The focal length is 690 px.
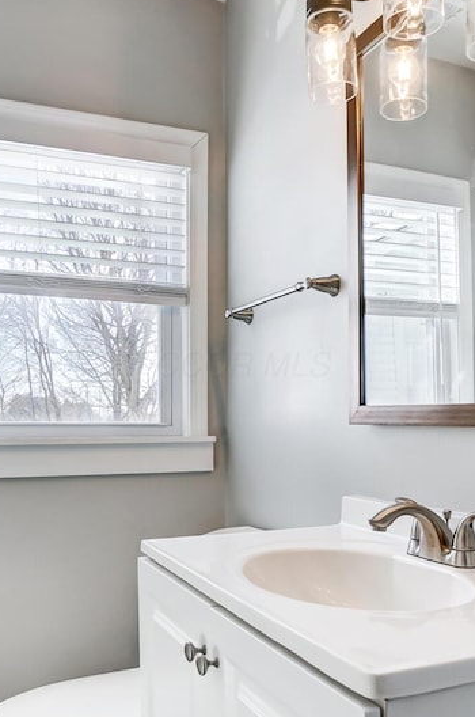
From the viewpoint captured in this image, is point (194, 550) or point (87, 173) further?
point (87, 173)

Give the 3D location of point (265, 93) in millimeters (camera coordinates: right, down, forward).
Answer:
(84, -792, 2073)

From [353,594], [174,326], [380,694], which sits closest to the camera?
[380,694]

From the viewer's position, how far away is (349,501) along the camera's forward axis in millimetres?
1552

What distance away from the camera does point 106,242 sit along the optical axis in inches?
86.8

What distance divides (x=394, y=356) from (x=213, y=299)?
1003 millimetres

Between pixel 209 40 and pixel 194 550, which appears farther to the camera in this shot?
pixel 209 40

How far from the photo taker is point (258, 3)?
212 cm

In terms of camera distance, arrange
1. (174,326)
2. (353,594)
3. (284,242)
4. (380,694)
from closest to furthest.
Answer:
(380,694) → (353,594) → (284,242) → (174,326)

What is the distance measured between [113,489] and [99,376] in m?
0.36

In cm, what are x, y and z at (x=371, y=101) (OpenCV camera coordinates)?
(30, -57, 153)

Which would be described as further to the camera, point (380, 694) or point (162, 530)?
point (162, 530)

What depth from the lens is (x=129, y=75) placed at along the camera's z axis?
88.3 inches

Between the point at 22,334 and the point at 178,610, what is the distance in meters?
1.19

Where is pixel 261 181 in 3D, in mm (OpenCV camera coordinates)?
(73, -536, 2101)

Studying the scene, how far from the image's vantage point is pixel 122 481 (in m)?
2.17

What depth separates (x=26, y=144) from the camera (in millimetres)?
2106

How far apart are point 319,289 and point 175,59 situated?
1.12 metres

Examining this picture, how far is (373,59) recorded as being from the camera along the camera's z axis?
5.01 feet

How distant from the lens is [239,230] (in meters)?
2.26

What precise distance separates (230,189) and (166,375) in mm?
665

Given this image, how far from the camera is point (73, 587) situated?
2105 millimetres

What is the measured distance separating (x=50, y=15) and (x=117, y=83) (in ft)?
0.89
